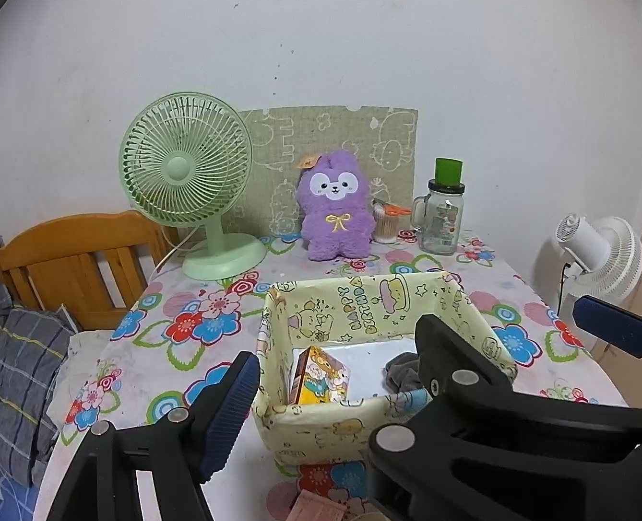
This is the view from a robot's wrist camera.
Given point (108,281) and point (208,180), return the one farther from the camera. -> Point (108,281).
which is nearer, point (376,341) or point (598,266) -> Point (376,341).
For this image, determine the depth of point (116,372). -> 30.3 centimeters.
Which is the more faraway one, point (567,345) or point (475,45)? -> Point (475,45).
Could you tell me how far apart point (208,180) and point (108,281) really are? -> 56.5 centimeters.
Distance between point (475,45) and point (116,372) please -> 90.2 centimeters.
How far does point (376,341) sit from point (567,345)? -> 28.4 centimeters.
